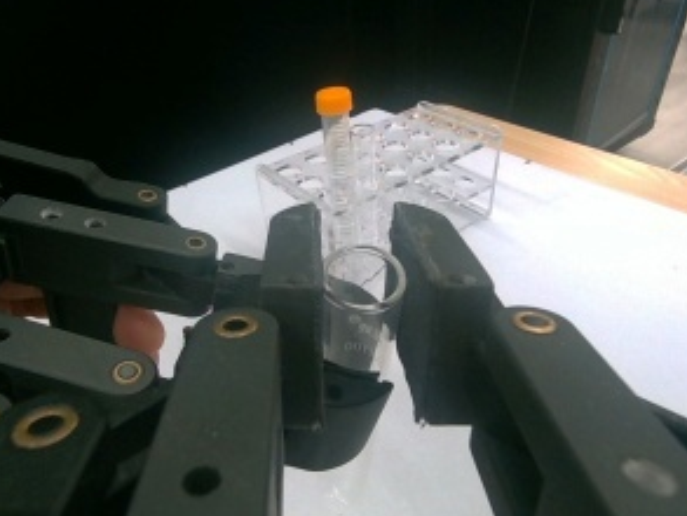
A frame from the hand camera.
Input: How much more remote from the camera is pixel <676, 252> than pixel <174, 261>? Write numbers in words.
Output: Nine inches.
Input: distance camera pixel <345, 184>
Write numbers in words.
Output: Twelve inches.
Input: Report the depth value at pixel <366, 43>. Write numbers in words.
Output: Fifty-one inches.
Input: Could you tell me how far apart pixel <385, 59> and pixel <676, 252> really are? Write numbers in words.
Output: Forty-five inches.
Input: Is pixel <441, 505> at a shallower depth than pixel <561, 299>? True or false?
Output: True.
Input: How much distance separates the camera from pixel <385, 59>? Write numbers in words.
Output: Fifty-four inches.
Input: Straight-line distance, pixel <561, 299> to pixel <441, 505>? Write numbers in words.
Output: Six inches.
